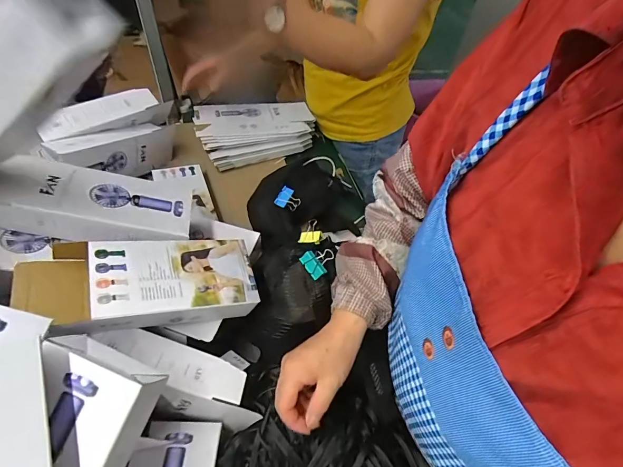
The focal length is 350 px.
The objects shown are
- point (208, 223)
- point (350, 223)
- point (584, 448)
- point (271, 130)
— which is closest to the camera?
point (584, 448)

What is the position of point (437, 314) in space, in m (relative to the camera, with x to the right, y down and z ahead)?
(0.102, 0.065, 0.280)

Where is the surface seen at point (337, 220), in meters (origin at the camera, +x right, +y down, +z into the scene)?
(0.056, -0.028, 0.756)

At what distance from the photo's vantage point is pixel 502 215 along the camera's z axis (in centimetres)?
22.3

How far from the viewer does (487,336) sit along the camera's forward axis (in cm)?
23.2

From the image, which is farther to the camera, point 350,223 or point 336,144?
point 336,144

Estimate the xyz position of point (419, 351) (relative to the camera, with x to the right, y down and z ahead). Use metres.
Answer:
(0.096, 0.105, 0.309)

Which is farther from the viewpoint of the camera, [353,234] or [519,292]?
[353,234]

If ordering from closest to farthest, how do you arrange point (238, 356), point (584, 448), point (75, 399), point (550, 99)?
point (584, 448) → point (550, 99) → point (75, 399) → point (238, 356)

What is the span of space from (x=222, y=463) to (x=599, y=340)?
0.417 metres

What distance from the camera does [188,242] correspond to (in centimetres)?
45.3

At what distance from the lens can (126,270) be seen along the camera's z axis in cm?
39.3

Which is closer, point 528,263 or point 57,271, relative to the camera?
point 528,263

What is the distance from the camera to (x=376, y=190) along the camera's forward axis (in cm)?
43.1

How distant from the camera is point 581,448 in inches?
7.20

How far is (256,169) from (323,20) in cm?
40.3

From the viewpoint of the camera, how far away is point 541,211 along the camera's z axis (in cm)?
20.3

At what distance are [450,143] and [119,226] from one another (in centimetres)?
39.1

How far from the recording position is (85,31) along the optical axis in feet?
1.018

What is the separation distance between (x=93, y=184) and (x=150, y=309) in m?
0.197

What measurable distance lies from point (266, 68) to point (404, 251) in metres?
0.841

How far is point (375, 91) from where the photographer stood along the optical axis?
0.797 m

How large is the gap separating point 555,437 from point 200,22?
117.4cm
